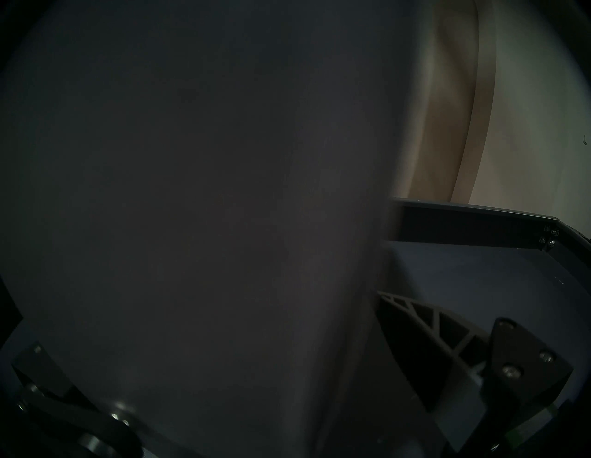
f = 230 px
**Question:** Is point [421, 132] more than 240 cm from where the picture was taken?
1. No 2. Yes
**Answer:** 1.

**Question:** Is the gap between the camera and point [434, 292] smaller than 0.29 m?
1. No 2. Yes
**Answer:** 2.

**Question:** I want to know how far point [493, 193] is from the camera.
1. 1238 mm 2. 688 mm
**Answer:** 1.

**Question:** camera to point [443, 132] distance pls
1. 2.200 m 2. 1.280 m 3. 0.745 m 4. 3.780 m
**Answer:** 2.

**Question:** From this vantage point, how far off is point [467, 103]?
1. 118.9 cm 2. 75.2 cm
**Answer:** 1.

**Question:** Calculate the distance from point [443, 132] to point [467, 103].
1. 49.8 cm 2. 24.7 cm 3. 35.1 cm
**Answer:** 2.

